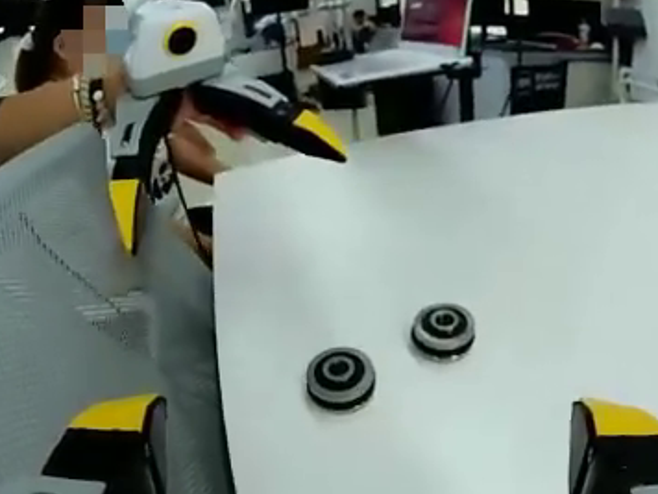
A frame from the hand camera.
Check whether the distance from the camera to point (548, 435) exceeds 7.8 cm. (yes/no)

Yes.

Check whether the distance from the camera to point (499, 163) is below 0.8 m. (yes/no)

Yes.

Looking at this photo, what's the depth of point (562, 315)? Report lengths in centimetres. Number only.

25.2

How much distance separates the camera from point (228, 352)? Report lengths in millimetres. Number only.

280

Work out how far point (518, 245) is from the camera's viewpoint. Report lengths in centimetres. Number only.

33.1

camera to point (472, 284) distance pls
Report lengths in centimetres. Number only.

30.2

